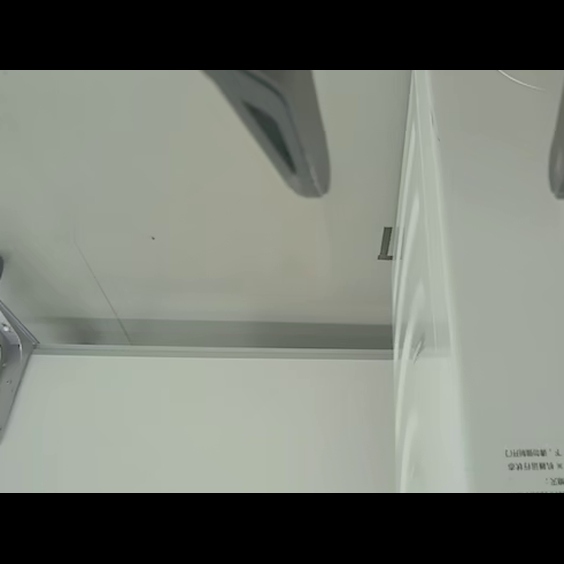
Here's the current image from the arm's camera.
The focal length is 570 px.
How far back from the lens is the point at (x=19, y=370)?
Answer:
It's about 37.3 inches away.
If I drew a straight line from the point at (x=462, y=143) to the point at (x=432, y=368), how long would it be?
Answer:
It's about 5.9 inches.
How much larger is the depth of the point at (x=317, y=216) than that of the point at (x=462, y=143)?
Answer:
15.3 inches.
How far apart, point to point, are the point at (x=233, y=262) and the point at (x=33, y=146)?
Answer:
Best guess: 10.8 inches.
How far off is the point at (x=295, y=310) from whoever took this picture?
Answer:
Its depth is about 37.2 inches.
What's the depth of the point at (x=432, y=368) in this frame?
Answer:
It's roughly 13.5 inches from the lens.
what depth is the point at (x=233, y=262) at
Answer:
That's 33.8 inches.
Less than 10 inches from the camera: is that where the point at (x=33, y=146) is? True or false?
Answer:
false
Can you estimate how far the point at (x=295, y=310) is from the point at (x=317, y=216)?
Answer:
About 9.3 inches, straight-line.
